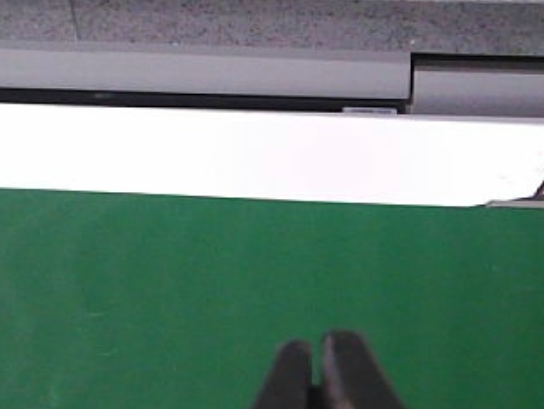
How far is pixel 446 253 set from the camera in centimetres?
38.5

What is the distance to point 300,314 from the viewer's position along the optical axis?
0.364 m

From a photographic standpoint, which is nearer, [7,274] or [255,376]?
[255,376]

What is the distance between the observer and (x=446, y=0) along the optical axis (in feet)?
1.732

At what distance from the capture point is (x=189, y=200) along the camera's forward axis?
42.9 cm

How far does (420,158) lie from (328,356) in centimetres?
46.4

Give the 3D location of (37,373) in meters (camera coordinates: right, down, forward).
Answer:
(-0.094, 0.067, 0.351)

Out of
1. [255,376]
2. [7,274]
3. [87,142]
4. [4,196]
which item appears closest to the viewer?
[255,376]

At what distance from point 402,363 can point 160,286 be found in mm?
114

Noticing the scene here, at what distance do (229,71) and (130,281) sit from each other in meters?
0.259

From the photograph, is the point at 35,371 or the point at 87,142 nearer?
the point at 35,371

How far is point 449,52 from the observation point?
549mm

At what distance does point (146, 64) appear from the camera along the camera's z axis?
613 millimetres

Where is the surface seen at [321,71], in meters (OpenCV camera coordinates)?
(0.035, -0.094, 0.599)

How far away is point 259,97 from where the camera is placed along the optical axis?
62.0 cm

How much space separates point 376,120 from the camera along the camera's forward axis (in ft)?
1.949

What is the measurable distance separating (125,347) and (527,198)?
0.680 ft

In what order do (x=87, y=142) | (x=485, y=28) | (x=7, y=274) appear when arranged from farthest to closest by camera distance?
(x=87, y=142), (x=485, y=28), (x=7, y=274)

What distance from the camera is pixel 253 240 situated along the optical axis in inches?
15.84

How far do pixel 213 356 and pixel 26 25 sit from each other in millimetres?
325

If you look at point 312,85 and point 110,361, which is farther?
point 312,85

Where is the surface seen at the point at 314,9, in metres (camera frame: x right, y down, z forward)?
(0.027, -0.126, 0.545)

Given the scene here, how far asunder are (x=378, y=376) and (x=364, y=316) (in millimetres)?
264
